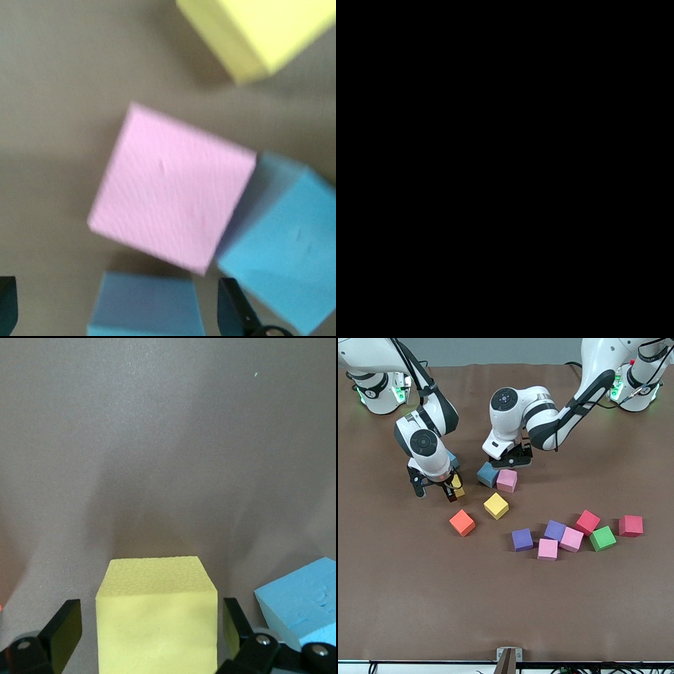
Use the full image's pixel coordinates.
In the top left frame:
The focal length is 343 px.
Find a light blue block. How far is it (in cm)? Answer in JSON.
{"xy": [145, 326], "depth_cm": 17.8}
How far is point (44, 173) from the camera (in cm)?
22.1
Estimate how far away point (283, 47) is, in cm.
14.6
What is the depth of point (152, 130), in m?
0.157
